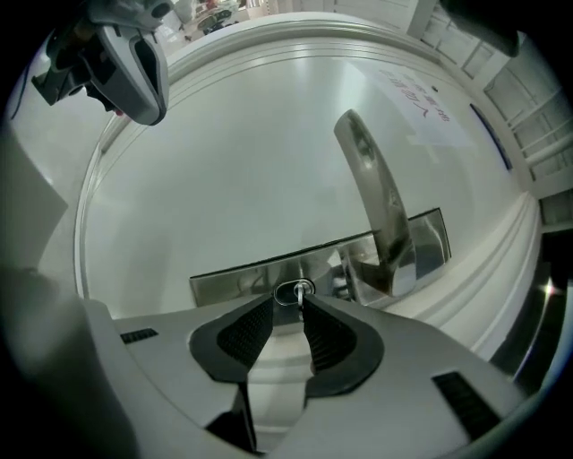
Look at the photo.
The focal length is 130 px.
Q: From the camera's point of view, is the lever handle @ 377,192 more than 20 cm away?
A: No.
Q: How far away from the viewer does the steel lock plate @ 235,276 sit (centimetres)? Answer in a sentence.
A: The steel lock plate @ 235,276 sits 13.1 cm from the camera.
Q: Find the depth of the small silver key @ 301,290. Report lengths in centimetres. Answer in a sentence.
A: The z-distance from the camera to the small silver key @ 301,290 is 11.7 cm.
Q: Could you estimate how far point 383,157 is from the camera (centimetres)? Answer in a sentence.
A: Relative to the camera, point 383,157 sits at a depth of 13.7 cm.
Q: Camera distance of point 345,128 (centimetres)? Answer in a sentence.
A: The z-distance from the camera to point 345,128 is 7.7 cm.
